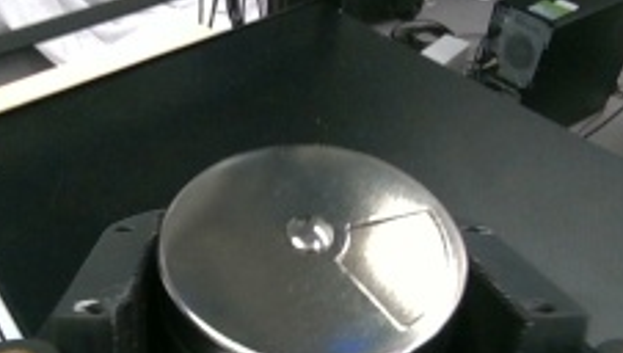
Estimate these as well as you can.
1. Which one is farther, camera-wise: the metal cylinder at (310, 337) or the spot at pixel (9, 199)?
The spot at pixel (9, 199).
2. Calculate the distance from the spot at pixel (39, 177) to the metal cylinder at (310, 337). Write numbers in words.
Seven inches.
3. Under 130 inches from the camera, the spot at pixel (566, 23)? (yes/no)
Yes.
